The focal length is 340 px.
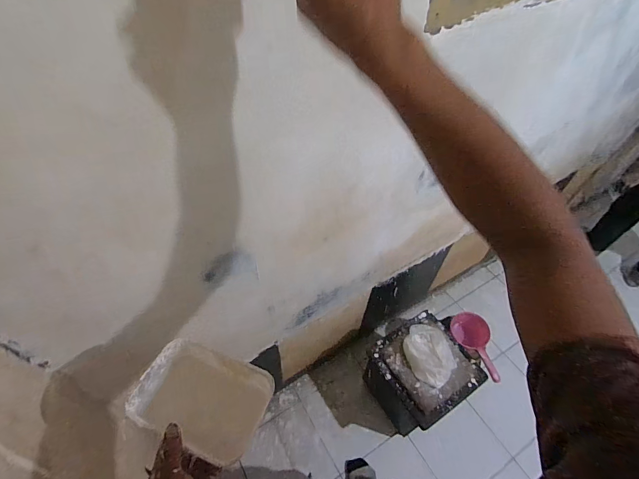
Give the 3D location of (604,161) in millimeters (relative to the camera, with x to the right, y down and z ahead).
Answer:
(1343, -369, 1621)

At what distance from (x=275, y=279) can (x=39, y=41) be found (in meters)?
0.573

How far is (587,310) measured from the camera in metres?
0.273

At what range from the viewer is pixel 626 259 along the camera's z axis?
193.7cm

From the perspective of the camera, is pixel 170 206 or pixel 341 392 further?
pixel 341 392

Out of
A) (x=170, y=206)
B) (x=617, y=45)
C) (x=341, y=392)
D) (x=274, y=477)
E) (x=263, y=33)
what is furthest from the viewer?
(x=341, y=392)

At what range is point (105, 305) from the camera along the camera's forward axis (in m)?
0.563

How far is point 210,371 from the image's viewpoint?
1.578ft

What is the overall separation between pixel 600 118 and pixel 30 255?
164.5cm

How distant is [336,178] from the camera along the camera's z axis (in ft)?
2.181

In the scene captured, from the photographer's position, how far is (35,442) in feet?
1.541

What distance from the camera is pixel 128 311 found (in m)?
0.598

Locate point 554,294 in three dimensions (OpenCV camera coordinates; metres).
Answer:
(0.198, 0.047, 0.289)

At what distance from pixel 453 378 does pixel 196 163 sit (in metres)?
1.022

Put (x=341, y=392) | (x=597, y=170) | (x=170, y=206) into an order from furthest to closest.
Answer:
1. (x=597, y=170)
2. (x=341, y=392)
3. (x=170, y=206)

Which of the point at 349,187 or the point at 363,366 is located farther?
the point at 363,366

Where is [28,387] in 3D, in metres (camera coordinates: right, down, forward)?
(-0.432, 0.220, 0.511)

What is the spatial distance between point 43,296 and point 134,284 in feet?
0.379

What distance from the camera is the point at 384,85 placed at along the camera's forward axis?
1.001 ft

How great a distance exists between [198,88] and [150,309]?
424mm

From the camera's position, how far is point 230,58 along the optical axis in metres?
0.400

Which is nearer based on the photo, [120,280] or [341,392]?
[120,280]

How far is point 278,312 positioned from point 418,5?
0.713 m
